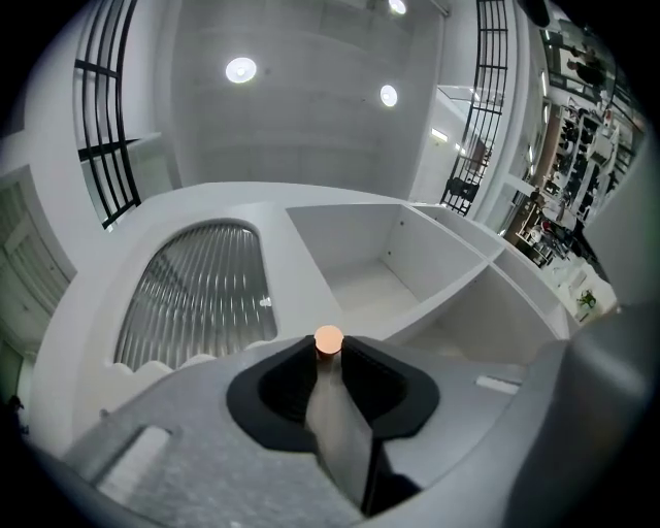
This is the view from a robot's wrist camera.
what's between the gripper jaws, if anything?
A small round, pale orange knob-like piece

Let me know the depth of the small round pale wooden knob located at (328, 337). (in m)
About 0.1 metres.

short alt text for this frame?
Wrist view of a white cabinet with a ribbed panel

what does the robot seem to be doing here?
It seems to be gripping a small round knob, perhaps to open or close part of the white cabinet.

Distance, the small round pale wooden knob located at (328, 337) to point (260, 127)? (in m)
About 4.7 metres.

